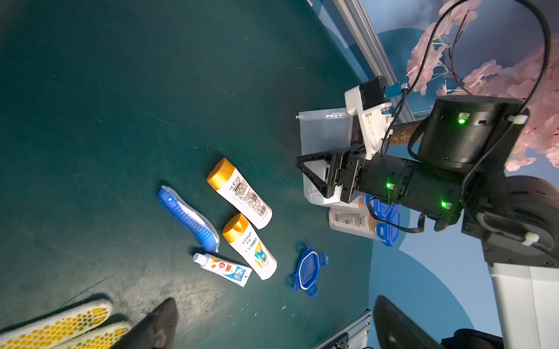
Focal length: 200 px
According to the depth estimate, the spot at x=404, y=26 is 0.427 metres from the camera.
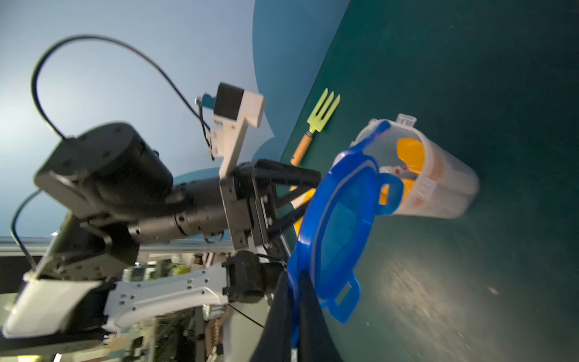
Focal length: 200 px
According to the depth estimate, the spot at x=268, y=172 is 0.205 metres from the camera.
